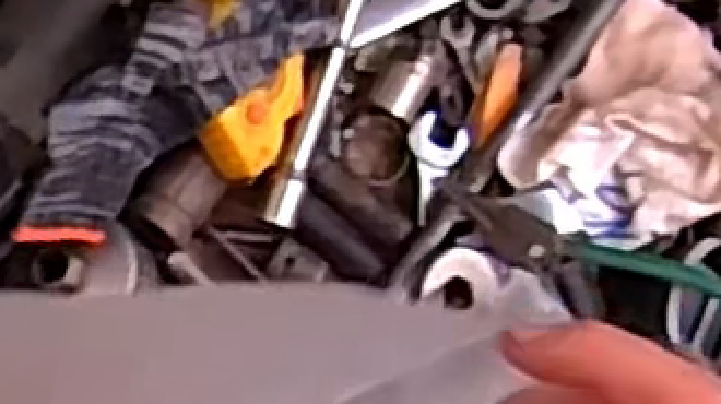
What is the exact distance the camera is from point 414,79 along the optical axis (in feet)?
2.37

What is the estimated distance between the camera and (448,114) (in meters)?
0.73

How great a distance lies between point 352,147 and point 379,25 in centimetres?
6.3

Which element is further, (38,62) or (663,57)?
(663,57)

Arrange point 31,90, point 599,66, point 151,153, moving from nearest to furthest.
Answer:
1. point 31,90
2. point 151,153
3. point 599,66

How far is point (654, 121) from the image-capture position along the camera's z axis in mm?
698

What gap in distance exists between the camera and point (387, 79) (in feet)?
2.37

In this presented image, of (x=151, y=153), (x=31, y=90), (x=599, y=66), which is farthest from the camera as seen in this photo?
(x=599, y=66)

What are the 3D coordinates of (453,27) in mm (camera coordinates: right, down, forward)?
(48, -90, 739)

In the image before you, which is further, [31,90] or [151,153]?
[151,153]

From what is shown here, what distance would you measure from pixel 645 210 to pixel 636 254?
0.02m

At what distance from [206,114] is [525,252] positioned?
0.16 meters

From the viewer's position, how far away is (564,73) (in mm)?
723

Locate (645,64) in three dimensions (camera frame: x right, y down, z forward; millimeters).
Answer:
(144, -70, 732)

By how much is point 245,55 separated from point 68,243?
4.61 inches

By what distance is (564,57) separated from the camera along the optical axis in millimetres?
724

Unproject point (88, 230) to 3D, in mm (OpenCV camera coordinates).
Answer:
(-123, 13, 646)

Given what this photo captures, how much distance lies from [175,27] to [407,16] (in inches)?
6.10

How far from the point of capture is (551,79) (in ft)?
2.37

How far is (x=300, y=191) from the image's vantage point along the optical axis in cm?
68.7

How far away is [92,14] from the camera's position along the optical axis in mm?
633

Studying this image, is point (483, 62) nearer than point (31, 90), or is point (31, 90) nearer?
point (31, 90)
